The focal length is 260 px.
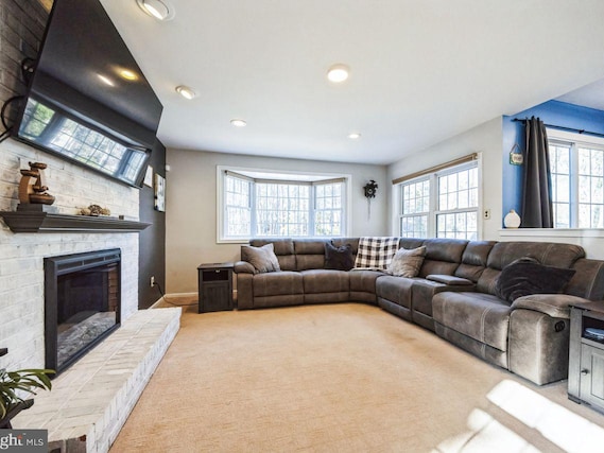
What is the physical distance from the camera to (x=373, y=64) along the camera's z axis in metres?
2.06

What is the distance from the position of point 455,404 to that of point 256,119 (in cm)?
322

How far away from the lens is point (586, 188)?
10.3ft

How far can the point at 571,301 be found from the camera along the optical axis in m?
1.65

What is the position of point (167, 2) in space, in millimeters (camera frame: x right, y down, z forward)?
(-760, -1269, 1534)

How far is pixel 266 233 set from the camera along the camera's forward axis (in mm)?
5057

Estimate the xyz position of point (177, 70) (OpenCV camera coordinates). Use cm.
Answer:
(-102, -129, 223)

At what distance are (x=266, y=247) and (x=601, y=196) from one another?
4.52 meters

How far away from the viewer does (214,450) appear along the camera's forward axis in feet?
4.20

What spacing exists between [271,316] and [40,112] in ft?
8.99

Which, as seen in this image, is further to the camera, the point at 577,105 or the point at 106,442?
the point at 577,105

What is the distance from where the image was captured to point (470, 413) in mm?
1465

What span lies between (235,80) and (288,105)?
0.64 metres

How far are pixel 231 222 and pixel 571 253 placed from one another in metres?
4.40

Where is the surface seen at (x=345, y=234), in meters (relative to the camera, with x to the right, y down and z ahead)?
(0.87, 0.17, 5.18)

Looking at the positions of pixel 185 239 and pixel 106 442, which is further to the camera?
pixel 185 239

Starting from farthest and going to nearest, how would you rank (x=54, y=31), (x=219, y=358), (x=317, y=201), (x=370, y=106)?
(x=317, y=201) > (x=370, y=106) > (x=219, y=358) > (x=54, y=31)

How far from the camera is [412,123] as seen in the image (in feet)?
10.6

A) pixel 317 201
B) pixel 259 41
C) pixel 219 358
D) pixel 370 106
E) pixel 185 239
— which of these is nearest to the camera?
pixel 259 41

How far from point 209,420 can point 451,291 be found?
2.39 meters

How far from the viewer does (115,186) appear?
2.40 metres

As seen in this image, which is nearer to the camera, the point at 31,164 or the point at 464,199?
the point at 31,164

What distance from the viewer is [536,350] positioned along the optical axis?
66.3 inches
